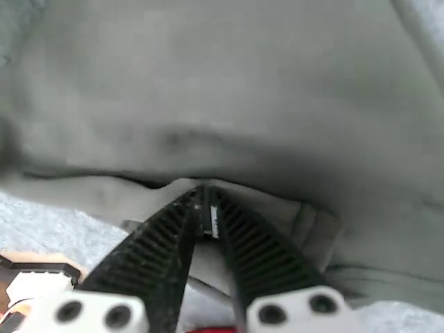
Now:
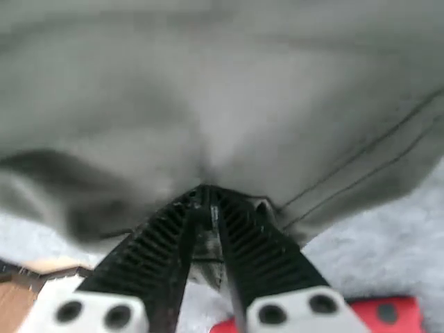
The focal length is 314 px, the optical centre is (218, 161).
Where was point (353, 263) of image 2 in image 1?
hidden
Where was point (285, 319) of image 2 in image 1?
on the gripper
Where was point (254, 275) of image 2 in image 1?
on the gripper
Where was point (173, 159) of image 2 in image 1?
hidden
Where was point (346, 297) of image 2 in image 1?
hidden
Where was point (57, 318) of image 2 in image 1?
on the gripper
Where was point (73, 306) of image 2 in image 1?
on the gripper
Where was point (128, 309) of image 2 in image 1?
on the gripper
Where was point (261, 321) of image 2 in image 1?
on the gripper
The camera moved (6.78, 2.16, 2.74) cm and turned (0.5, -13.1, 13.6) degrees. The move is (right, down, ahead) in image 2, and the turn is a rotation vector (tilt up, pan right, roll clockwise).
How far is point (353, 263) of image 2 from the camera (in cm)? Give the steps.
Same point in image 1: hidden, so can't triangulate
Depth ~ 15.8 cm
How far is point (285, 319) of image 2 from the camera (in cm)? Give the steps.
Same point in image 1: it moves with the camera, so can't triangulate
Depth ~ 7.3 cm
